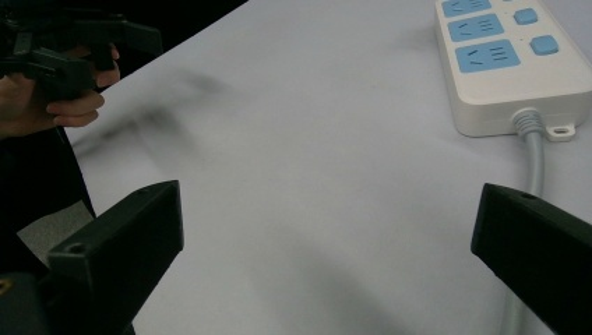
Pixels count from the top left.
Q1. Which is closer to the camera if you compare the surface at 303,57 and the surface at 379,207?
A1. the surface at 379,207

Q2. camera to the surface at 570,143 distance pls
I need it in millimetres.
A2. 176 millimetres

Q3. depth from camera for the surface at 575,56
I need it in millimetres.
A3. 181 millimetres

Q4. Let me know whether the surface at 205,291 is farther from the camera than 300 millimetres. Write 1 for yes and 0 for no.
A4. 0

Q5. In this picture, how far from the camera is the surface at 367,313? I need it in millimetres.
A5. 152 millimetres

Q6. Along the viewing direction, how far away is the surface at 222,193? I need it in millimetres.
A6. 247 millimetres

